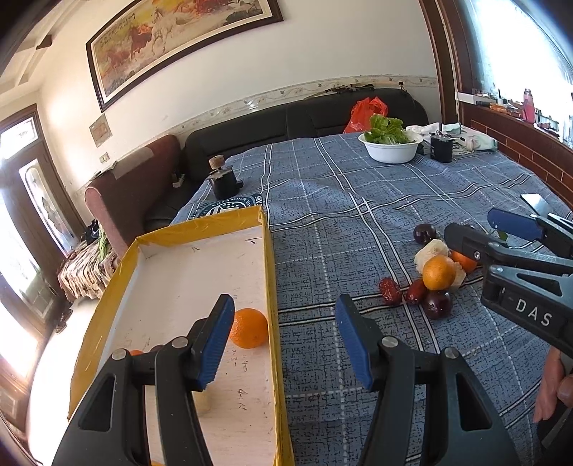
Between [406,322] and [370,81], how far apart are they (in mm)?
1823

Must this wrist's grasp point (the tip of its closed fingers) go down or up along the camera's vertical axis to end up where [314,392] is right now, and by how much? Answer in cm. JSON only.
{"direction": "down", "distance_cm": 8.3}

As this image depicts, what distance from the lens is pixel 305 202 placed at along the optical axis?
1.215 ft

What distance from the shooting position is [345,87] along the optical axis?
1331 millimetres

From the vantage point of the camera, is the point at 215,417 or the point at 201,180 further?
the point at 201,180

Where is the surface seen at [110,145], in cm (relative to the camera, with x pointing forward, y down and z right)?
(162.2, -102.3, -187.2)

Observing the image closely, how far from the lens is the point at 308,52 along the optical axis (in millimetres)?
1207

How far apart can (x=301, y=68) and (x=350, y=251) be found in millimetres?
1691

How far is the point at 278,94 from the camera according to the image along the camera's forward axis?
1.434 m

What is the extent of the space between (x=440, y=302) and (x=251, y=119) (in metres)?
1.624

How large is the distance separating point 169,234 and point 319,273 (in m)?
0.245

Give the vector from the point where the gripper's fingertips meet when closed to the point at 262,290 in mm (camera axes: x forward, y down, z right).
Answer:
(109, 19, -26)

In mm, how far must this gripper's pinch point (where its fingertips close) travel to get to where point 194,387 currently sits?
79

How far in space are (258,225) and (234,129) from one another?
141.6 cm

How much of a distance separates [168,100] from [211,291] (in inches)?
77.96

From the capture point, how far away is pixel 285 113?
1.371 metres

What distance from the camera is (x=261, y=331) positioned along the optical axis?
6.83 inches

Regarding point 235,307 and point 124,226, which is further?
point 124,226

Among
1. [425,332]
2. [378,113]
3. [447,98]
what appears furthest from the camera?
[447,98]

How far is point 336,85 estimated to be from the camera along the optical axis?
4.454 feet

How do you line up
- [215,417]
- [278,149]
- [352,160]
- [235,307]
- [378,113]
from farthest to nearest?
1. [378,113]
2. [278,149]
3. [352,160]
4. [235,307]
5. [215,417]

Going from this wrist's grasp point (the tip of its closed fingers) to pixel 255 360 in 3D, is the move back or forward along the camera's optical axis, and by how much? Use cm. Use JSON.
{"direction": "forward", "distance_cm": 4.3}

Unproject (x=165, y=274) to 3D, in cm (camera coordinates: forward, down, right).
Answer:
(29.0, 4.8, -17.7)

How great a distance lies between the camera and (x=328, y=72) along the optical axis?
1304mm

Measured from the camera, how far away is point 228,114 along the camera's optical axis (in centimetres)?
153.6

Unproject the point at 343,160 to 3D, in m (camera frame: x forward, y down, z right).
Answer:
(0.494, -0.194, 0.140)
